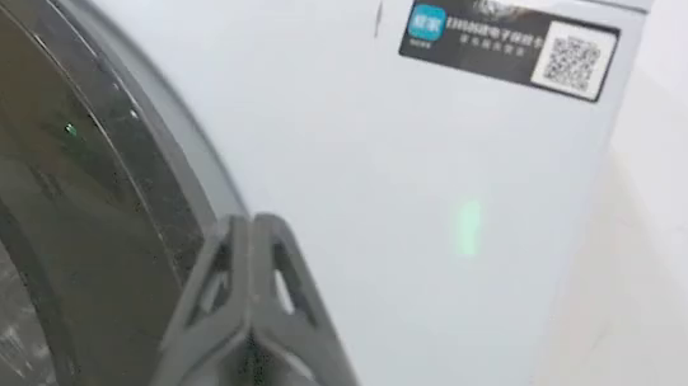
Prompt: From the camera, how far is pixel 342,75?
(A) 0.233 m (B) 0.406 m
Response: (A)

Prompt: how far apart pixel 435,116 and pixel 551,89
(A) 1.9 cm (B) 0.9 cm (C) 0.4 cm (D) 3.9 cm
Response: (D)

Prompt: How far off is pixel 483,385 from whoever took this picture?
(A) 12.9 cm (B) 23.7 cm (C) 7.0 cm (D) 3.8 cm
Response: (B)

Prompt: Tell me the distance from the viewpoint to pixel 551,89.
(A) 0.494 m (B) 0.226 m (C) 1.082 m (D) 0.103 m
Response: (B)

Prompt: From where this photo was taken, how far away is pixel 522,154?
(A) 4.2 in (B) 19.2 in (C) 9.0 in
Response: (C)

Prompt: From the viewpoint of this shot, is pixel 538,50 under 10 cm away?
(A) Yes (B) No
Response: (B)

